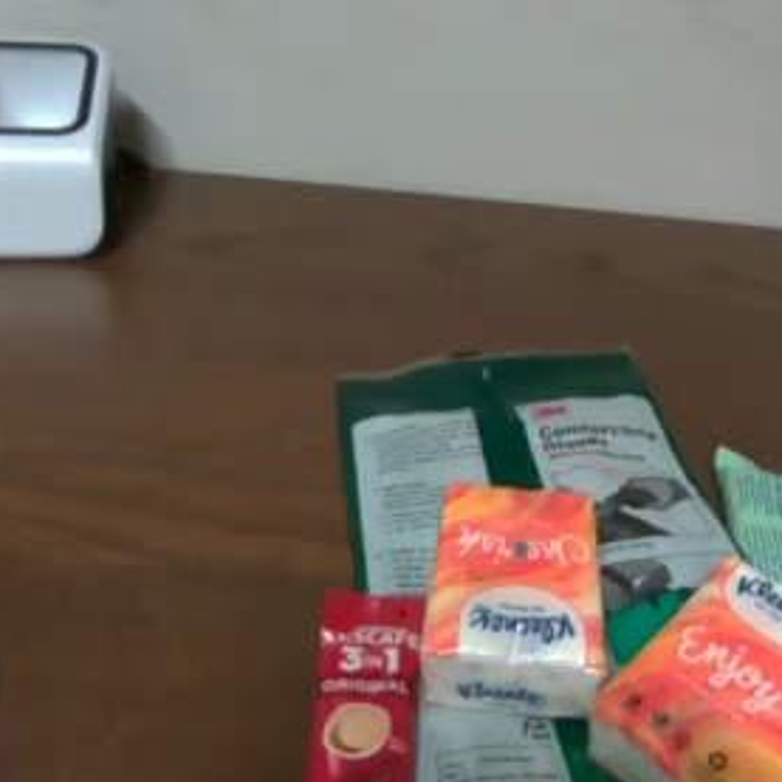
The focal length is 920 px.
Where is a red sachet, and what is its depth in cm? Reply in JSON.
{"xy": [365, 721], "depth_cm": 25.5}
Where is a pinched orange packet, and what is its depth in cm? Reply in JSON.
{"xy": [729, 710], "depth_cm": 23.7}
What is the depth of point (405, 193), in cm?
61.9
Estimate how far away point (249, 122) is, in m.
0.60
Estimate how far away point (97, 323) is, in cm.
44.9
